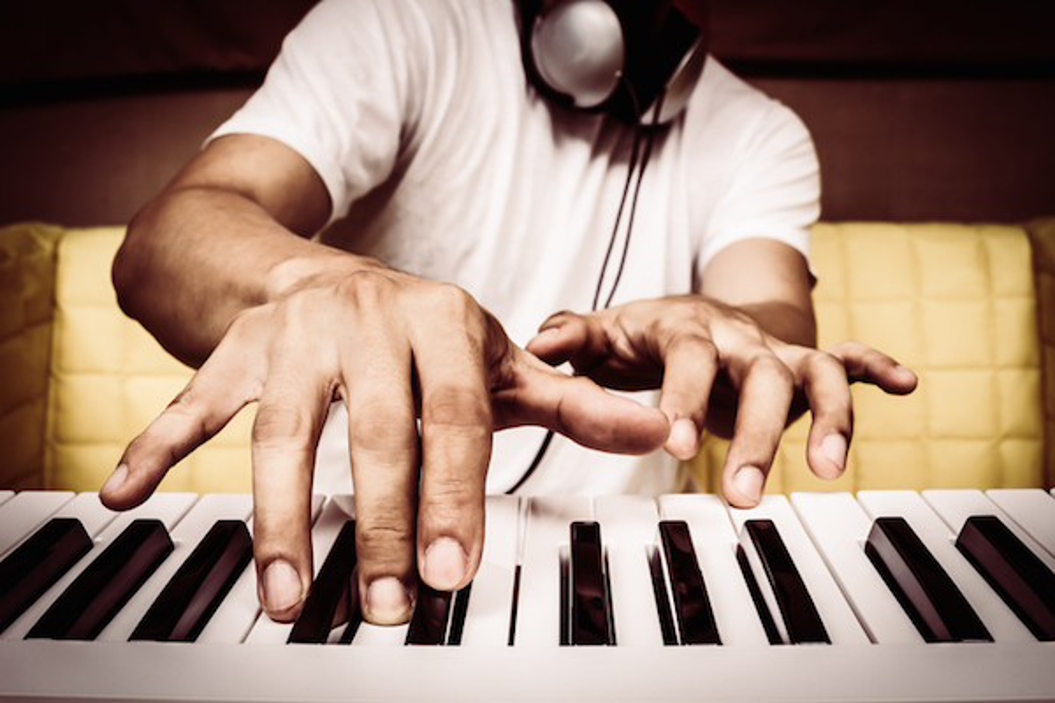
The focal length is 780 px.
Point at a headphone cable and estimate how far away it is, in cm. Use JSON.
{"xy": [612, 241], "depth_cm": 69.5}
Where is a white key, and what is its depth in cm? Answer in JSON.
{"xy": [948, 558], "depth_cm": 33.4}
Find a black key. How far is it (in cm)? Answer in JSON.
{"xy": [106, 584], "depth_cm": 30.9}
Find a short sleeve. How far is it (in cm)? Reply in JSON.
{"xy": [767, 185], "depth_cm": 73.4}
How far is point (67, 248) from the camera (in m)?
0.85
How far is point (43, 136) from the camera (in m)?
0.93
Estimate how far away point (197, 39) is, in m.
0.89
